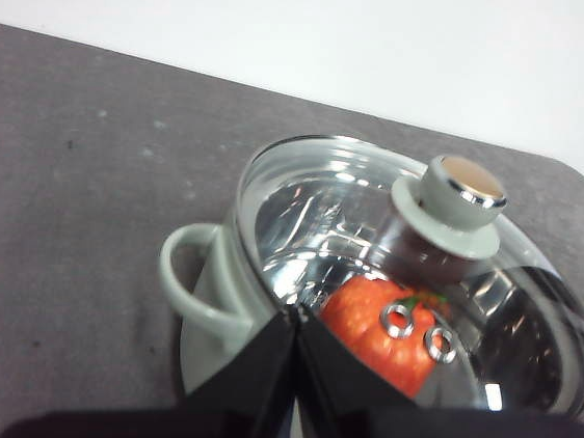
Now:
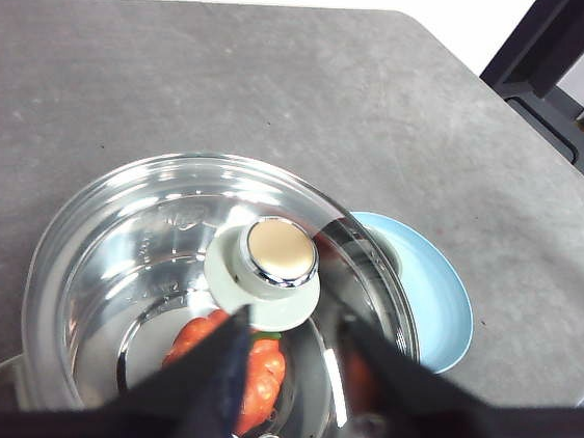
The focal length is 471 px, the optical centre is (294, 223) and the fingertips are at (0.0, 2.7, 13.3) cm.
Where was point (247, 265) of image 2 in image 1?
[439, 177]
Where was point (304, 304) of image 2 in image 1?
[485, 245]
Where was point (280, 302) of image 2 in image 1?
[462, 234]
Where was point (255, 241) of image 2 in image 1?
[446, 164]
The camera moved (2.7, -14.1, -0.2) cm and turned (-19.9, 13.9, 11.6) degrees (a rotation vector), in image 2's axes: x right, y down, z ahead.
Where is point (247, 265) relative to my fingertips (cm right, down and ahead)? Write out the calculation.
Match in image 1: (439, 177)
Lens distortion: small
With the camera's turn undone = (439, 177) rotated by (19.9, -13.9, -11.6) degrees = (299, -15)
Disparity in y = -15 − 265 = -280 px
Pixels from centre = -15 − 223 = -238 px
Depth = (focal length × move down − pixels from centre × move ahead) / disparity = (471 × (-14.1) − (-238) × (-0.2)) / (-280) = (-6641.1 − 47.6) / (-280) = -6688.7 / (-280) = 23.9 cm
Right of the camera = (x − centre x) × depth / focal length = (247 − 294) × 23.9 / 471 = -2.4 cm
Down from the camera = (y − centre y) × depth / focal length = (265 − 223) × 23.9 / 471 = 2.1 cm
From the fingertips = (right, down, depth) − fingertips = (-2.4, 2.1, 23.9) − (0.0, 2.7, 13.3) = (-2.4, -0.6, 10.6) cm
Would the fingertips close on that exact spot? no
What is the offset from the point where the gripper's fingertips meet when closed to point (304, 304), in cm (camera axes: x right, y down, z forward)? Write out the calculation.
Match in image 1: (485, 245)
Lens distortion: small
With the camera's turn undone = (485, 245) rotated by (19.9, -13.9, -11.6) degrees = (352, 53)
Disparity in y = 53 − 304 = -251 px
Pixels from centre = 53 − 223 = -170 px
Depth = (focal length × move down − pixels from centre × move ahead) / disparity = (471 × (-14.1) − (-170) × (-0.2)) / (-251) = (-6641.1 − 34) / (-251) = -6675.1 / (-251) = 26.6 cm
Right of the camera = (x − centre x) × depth / focal length = (304 − 294) × 26.6 / 471 = 0.6 cm
Down from the camera = (y − centre y) × depth / focal length = (304 − 223) × 26.6 / 471 = 4.6 cm
From the fingertips = (right, down, depth) − fingertips = (0.6, 4.6, 26.6) − (0.0, 2.7, 13.3) = (0.6, 1.9, 13.3) cm
Would the fingertips close on that exact spot? no
